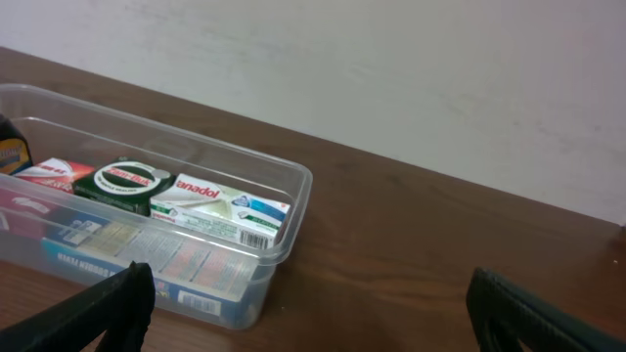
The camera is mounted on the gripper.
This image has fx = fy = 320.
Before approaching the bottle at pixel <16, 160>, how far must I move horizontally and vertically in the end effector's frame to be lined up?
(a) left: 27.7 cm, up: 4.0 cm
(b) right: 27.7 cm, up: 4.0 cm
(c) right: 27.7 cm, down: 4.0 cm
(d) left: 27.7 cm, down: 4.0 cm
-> (d)
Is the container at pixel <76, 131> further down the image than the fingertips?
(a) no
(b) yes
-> (a)
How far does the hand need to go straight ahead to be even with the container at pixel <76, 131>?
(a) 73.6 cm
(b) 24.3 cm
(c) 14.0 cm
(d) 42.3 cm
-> (b)
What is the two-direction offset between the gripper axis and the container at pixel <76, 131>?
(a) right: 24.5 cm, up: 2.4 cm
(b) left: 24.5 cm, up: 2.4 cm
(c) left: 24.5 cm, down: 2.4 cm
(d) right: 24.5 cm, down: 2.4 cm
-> (c)
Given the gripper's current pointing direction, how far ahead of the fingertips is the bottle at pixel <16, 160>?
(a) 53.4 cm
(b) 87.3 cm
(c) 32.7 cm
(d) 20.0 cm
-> (d)
